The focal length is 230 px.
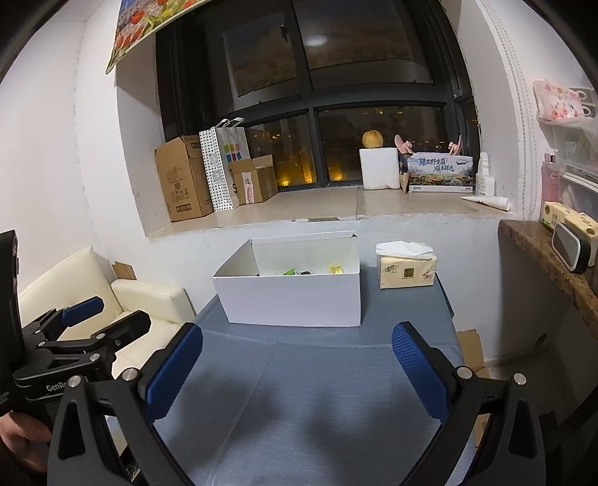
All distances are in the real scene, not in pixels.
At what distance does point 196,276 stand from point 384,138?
1.087 metres

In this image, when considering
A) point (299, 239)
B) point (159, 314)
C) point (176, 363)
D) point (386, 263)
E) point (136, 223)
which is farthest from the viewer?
point (159, 314)

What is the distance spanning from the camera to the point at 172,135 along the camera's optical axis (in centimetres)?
104.3

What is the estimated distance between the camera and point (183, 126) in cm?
109.8

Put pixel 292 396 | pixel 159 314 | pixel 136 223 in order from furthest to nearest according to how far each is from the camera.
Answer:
pixel 159 314, pixel 136 223, pixel 292 396

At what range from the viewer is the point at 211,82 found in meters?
1.084

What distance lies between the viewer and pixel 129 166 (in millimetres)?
774

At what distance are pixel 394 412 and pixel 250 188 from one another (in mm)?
997

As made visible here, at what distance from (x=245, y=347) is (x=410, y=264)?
1.265 ft

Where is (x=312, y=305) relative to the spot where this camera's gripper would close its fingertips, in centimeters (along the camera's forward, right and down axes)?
(28.4, 3.0, 4.9)

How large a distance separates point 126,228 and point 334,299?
1.080 m

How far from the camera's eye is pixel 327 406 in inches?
10.93

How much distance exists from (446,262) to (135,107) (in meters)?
1.446

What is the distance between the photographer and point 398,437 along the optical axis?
0.205 metres

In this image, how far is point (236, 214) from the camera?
0.903 m

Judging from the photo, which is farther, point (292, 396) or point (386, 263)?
point (386, 263)

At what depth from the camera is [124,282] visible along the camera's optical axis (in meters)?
1.072

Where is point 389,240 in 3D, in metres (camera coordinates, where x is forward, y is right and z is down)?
(0.622, 0.273, -0.052)

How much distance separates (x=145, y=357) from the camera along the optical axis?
2.386 feet

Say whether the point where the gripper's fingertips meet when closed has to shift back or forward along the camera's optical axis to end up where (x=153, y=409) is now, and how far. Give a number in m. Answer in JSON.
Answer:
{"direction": "back", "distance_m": 0.073}

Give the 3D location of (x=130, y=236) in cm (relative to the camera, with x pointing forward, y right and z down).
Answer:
(93.9, -82.5, -11.1)

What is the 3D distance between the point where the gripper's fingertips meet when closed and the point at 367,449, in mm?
234

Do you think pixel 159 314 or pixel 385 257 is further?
pixel 159 314

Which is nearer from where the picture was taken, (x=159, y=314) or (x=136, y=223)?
(x=136, y=223)

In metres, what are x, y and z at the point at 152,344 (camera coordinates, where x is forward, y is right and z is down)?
(0.799, -0.613, 0.370)

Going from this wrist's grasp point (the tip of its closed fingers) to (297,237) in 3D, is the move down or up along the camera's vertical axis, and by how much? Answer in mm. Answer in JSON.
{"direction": "up", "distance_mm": 89}

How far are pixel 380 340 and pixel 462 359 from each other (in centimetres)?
15.9
